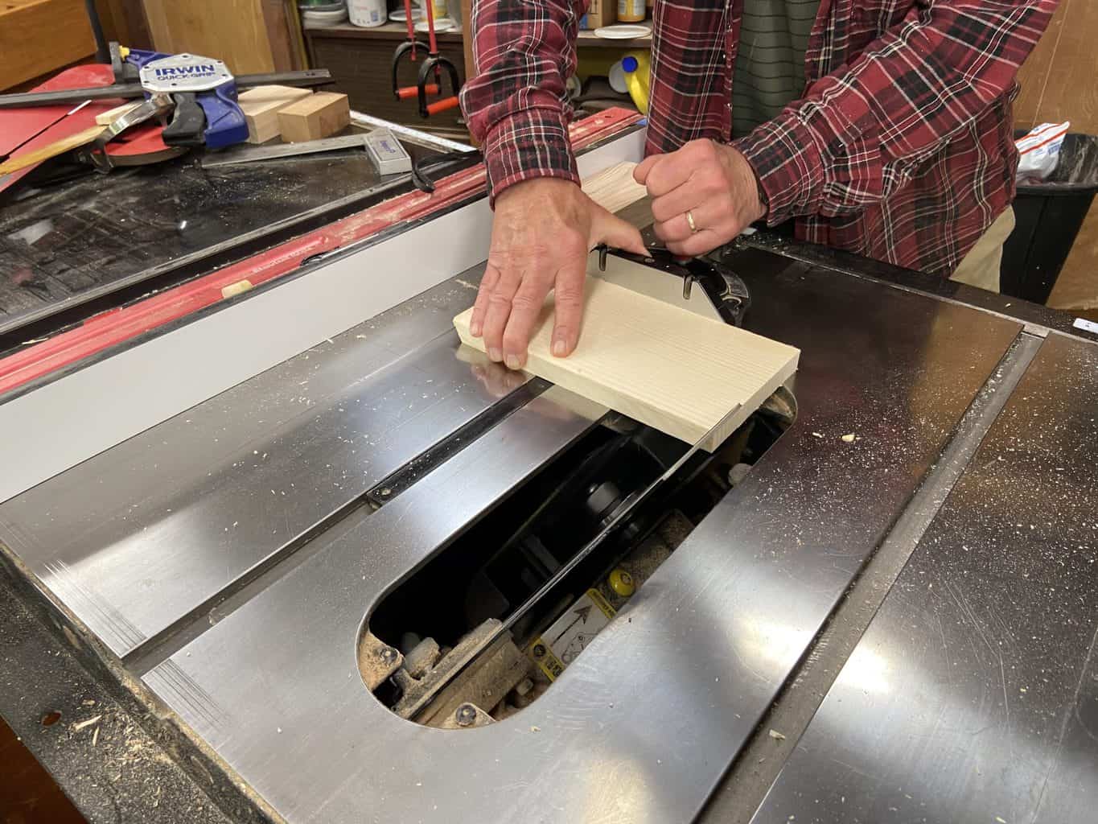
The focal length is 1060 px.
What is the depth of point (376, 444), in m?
0.77
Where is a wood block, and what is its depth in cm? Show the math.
Location: (658, 364)
Endpoints: (457, 318), (776, 387)
Span in the image = sqrt((776 - 457)^2 + (387 - 318)^2) = 326 px
True span ≈ 24.6 cm
Distance = focal length * true span / span in the image = 1060 * 24.6 / 326 = 80.0 cm
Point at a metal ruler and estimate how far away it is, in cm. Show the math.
Location: (283, 150)
Endpoints: (202, 162), (367, 138)
Span in the image = sqrt((367 - 202)^2 + (162 - 138)^2) = 167 px
True span ≈ 17.5 cm
Distance = focal length * true span / span in the image = 1060 * 17.5 / 167 = 111.1 cm
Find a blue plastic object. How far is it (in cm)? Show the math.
Location: (210, 105)
Endpoints: (132, 48), (247, 138)
Span in the image = sqrt((247 - 132)^2 + (138 - 48)^2) = 146 px
True span ≈ 15.6 cm
Distance = focal length * true span / span in the image = 1060 * 15.6 / 146 = 113.3 cm
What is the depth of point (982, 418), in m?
0.77
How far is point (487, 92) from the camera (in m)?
0.94
